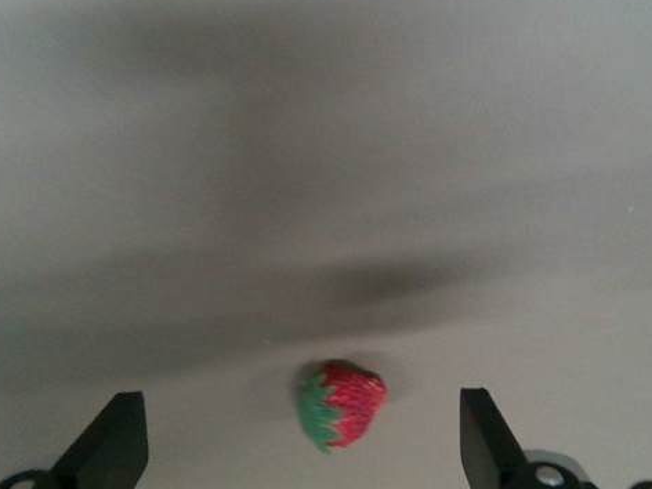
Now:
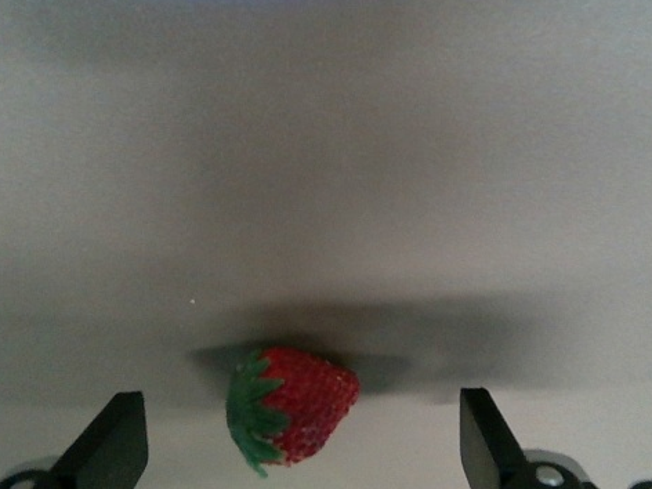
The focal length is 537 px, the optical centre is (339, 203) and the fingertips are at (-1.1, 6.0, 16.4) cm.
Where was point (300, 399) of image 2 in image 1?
[349, 399]
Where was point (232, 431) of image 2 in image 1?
[303, 424]
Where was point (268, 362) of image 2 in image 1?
[325, 376]
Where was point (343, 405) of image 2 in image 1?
[377, 401]
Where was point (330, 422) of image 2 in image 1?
[370, 412]
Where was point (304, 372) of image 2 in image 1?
[350, 381]
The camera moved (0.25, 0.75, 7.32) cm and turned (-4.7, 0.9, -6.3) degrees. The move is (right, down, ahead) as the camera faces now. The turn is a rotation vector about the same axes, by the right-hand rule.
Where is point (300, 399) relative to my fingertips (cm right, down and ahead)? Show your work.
Match in image 1: (349, 399)
Lens distortion: small
With the camera's turn undone = (349, 399) rotated by (4.7, -0.9, 6.3) degrees = (322, 350)
Disparity in y = 350 − 399 = -49 px
Pixels from centre = 350 − 203 = 147 px
Depth = (focal length × move down − pixels from centre × move ahead) / disparity = (537 × 0.75 − 147 × 7.32) / (-49) = (402.75 − 1076.04) / (-49) = -673.29 / (-49) = 13.7 cm
Right of the camera = (x − centre x) × depth / focal length = (300 − 339) × 13.7 / 537 = -1.0 cm
Down from the camera = (y − centre y) × depth / focal length = (399 − 203) × 13.7 / 537 = 5.0 cm
Offset = (right, down, depth) − fingertips = (-1.0, 5.0, 13.7) − (-1.1, 6.0, 16.4) = (0.1, -1.0, -2.7) cm
Between the fingers? maybe
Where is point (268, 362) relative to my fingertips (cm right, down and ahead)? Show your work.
Match in image 1: (325, 376)
Lens distortion: small
With the camera's turn undone = (325, 376) rotated by (4.7, -0.9, 6.3) degrees = (301, 326)
Disparity in y = 326 − 362 = -36 px
Pixels from centre = 326 − 203 = 123 px
Depth = (focal length × move down − pixels from centre × move ahead) / disparity = (537 × 0.75 − 123 × 7.32) / (-36) = (402.75 − 900.36) / (-36) = -497.61 / (-36) = 13.8 cm
Right of the camera = (x − centre x) × depth / focal length = (268 − 339) × 13.8 / 537 = -1.8 cm
Down from the camera = (y − centre y) × depth / focal length = (362 − 203) × 13.8 / 537 = 4.1 cm
Offset = (right, down, depth) − fingertips = (-1.8, 4.1, 13.8) − (-1.1, 6.0, 16.4) = (-0.7, -1.9, -2.6) cm
Between the fingers? no
